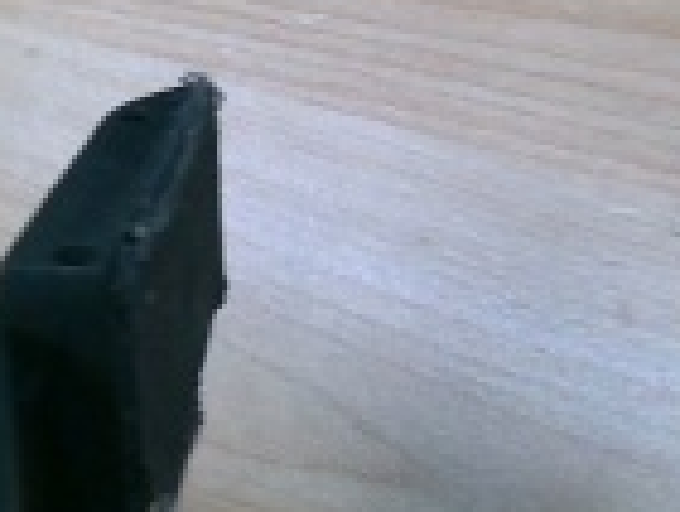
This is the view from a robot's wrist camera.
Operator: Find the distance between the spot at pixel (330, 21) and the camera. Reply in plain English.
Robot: In camera coordinates, the spot at pixel (330, 21) has a depth of 16.9 cm.
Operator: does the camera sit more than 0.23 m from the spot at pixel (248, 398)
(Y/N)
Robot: N
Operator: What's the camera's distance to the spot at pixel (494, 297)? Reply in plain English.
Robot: From the lens, the spot at pixel (494, 297) is about 14.5 cm away.
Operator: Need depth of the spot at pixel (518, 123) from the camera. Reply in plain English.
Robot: Seen from the camera, the spot at pixel (518, 123) lies at a depth of 15.8 cm.
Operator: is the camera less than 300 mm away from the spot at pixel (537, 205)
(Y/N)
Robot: Y
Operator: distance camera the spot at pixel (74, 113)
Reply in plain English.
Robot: In camera coordinates, the spot at pixel (74, 113) has a depth of 16.3 cm.
